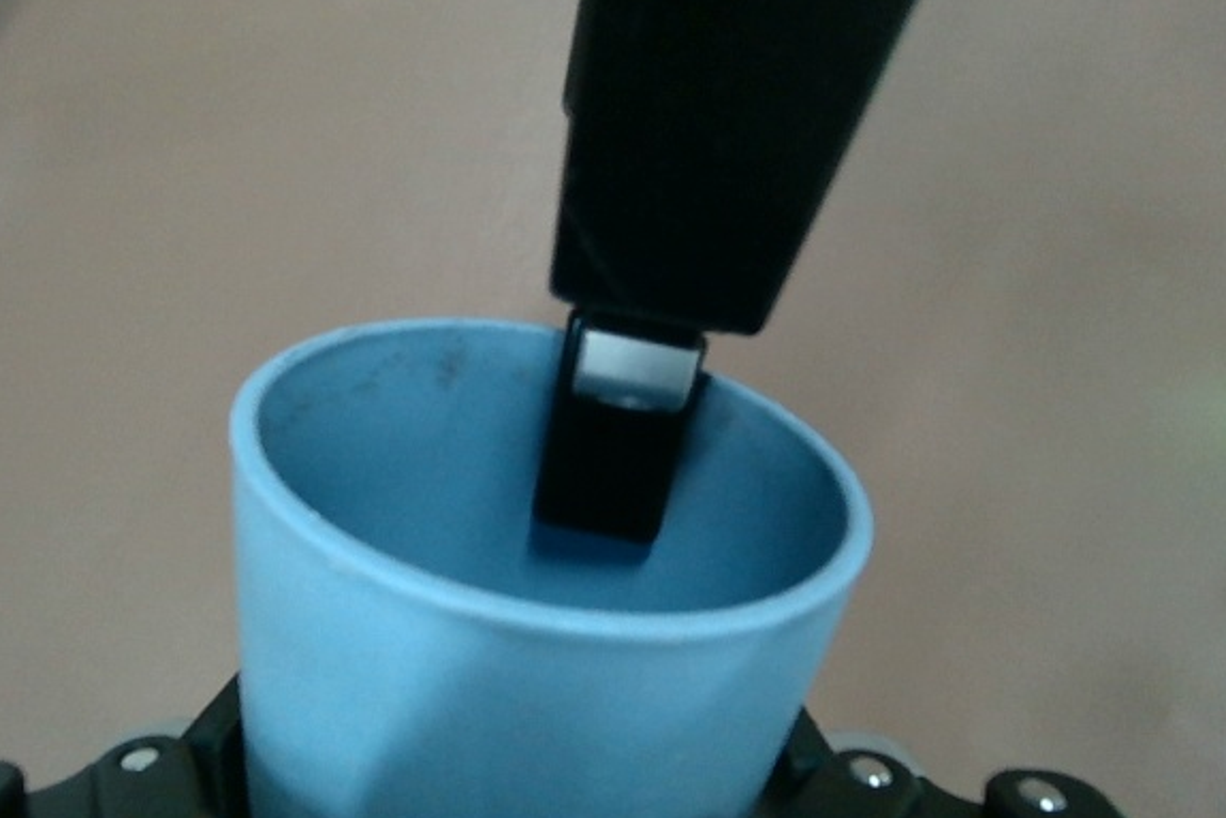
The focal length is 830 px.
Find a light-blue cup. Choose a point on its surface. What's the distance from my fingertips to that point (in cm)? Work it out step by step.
Where the fingertips would meet: at (514, 691), depth ≈ 16.4 cm
Light-blue cup: at (481, 701), depth ≈ 9.6 cm
Forward = object depth - fingertip depth = 9.6 - 16.4 = -6.8 cm
Right of the fingertips ≈ 0.0 cm
Down from the fingertips ≈ -2.5 cm
Distance = sqrt(forward^2 + right^2 + down^2) = sqrt((-6.8)^2 + 0.0^2 + (-2.5)^2) = 7.2 cm
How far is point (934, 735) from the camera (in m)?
0.548
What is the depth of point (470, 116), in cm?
59.0
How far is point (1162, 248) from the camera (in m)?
0.612
